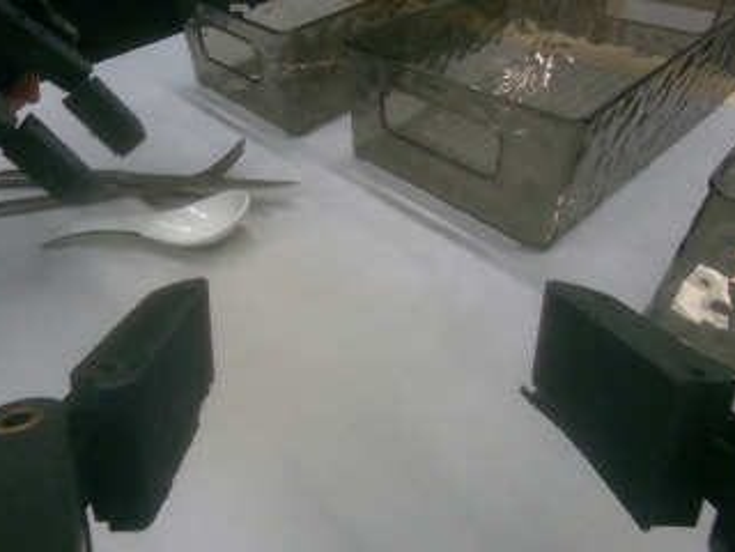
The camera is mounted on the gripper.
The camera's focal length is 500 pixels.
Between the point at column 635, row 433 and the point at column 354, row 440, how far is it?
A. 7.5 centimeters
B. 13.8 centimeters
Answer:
B
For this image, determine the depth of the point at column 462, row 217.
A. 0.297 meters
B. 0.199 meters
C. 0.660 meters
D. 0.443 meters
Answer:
A
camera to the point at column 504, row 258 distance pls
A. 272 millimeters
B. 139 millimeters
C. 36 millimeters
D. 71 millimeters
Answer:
A
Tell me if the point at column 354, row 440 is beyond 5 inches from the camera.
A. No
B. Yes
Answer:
B
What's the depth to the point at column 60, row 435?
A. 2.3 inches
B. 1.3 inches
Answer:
A
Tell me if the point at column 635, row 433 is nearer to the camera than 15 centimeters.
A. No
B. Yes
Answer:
B
